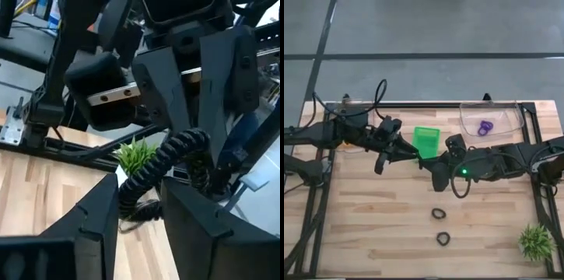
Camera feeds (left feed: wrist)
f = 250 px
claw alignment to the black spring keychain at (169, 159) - Right by 1.0 centimetres and up by 1.3 centimetres
